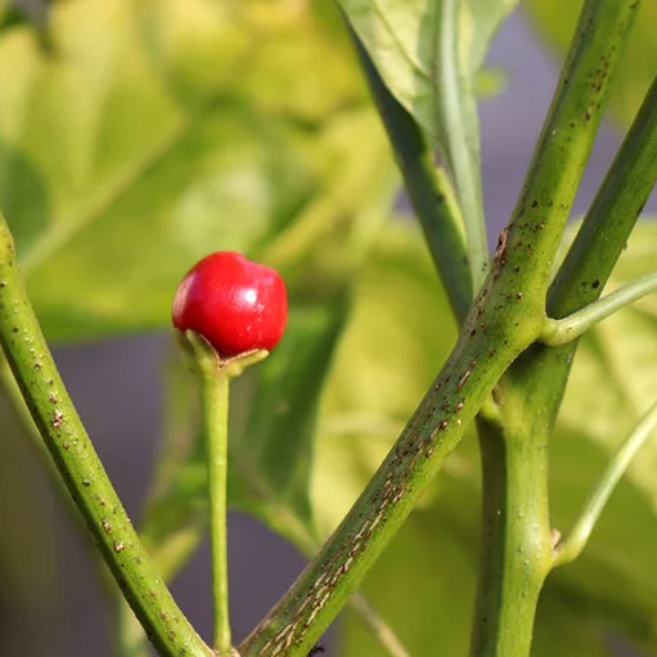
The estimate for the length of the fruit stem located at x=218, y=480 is 2.4 cm.
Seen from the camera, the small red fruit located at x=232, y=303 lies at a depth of 12.6 cm.
